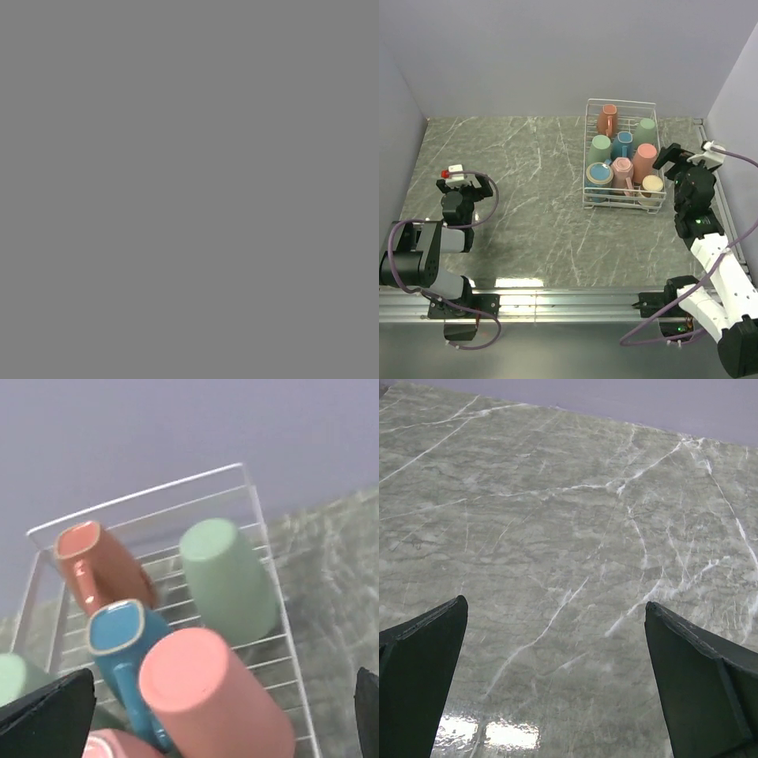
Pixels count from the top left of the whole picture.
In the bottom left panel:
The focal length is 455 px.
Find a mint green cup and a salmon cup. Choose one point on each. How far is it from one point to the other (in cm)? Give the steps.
Mint green cup: at (229, 577), depth ≈ 36.3 cm
Salmon cup: at (96, 565), depth ≈ 42.9 cm
Gap in the image plane ≈ 12.8 cm
Depth gap = 42.9 − 36.3 = 6.6 cm
Straight-line distance = √(gap in the image plane² + depth gap²) = √(12.8² + 6.6²) = 14.4 cm
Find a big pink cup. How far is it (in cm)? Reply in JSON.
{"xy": [217, 709], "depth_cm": 25.9}
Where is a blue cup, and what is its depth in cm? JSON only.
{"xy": [131, 646], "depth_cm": 33.5}
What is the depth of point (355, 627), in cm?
46.8
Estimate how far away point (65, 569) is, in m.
0.433
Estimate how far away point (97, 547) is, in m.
0.429
